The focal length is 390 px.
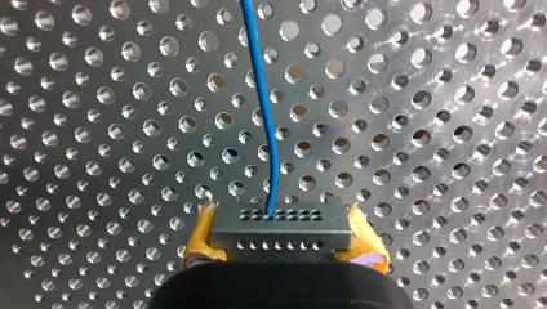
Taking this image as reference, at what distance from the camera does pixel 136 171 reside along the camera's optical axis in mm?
222

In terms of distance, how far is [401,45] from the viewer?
184 mm

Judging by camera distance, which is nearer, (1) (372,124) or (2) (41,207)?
(1) (372,124)

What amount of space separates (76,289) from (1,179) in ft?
0.280

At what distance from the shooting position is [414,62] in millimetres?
186

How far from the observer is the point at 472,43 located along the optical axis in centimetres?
18.0

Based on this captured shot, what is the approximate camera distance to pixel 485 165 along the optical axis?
20.2 cm

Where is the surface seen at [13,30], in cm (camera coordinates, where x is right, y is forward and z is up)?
(-13.3, 19.7, 6.9)

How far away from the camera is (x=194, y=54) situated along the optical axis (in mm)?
193

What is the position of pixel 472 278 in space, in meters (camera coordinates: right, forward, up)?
(0.118, 0.232, -0.068)

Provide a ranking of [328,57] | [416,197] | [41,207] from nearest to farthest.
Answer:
[328,57] → [416,197] → [41,207]

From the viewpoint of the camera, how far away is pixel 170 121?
8.20 inches

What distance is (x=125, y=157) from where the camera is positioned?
21.9cm

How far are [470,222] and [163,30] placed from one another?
0.627 feet

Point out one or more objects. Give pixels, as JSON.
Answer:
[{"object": "blue cable", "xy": [261, 97]}, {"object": "connector", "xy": [281, 223]}]

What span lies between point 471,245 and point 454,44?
113mm

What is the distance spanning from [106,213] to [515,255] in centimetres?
23.9

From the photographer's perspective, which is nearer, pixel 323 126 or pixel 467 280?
pixel 323 126
